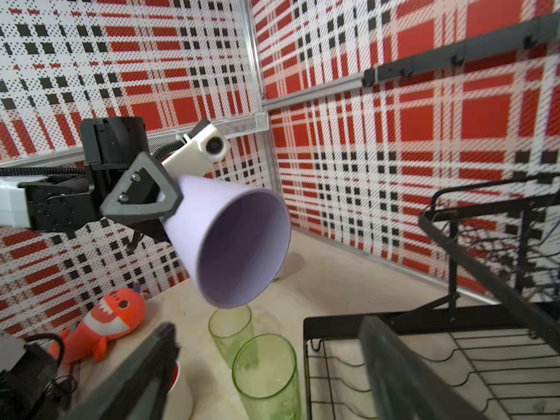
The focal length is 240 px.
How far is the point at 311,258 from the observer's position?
74.3 cm

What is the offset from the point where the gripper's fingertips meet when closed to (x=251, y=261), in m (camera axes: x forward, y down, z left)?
(0.112, -0.006, 0.020)

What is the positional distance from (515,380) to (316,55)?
0.734m

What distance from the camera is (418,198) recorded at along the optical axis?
23.29 inches

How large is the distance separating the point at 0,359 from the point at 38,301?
0.365 m

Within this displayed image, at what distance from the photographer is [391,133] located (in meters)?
0.578

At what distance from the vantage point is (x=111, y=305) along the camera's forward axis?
21.37 inches

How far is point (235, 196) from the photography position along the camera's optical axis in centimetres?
15.3

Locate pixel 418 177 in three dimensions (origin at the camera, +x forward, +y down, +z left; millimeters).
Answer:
(575, -72, -326)

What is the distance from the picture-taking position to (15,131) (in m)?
0.507

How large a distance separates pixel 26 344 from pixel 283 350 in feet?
1.319

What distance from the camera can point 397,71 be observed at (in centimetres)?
47.6

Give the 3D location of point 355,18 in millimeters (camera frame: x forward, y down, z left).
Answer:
(537, -410, -171)

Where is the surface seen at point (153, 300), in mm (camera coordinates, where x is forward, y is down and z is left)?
(686, 251, 377)

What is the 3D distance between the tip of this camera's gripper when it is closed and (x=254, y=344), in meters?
0.270

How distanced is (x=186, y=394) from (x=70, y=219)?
0.311 m

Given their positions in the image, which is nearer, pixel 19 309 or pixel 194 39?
pixel 19 309

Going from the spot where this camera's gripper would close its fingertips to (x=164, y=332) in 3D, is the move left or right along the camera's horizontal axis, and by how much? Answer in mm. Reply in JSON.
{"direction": "left", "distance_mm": 39}

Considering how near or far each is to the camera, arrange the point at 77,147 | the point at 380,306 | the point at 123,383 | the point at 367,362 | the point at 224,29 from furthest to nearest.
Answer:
the point at 224,29 > the point at 77,147 > the point at 380,306 > the point at 367,362 > the point at 123,383

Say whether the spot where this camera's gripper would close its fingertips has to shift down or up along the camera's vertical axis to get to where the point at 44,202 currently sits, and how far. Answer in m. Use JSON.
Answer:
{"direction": "up", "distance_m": 0.057}

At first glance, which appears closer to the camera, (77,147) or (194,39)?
(77,147)

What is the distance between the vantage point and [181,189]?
0.201m

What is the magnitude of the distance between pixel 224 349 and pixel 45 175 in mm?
370

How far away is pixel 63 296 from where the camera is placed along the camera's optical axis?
61.7cm

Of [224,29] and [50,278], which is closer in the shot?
[50,278]

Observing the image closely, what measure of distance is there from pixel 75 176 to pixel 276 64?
2.207 ft

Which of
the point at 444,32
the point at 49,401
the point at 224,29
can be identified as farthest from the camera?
the point at 224,29
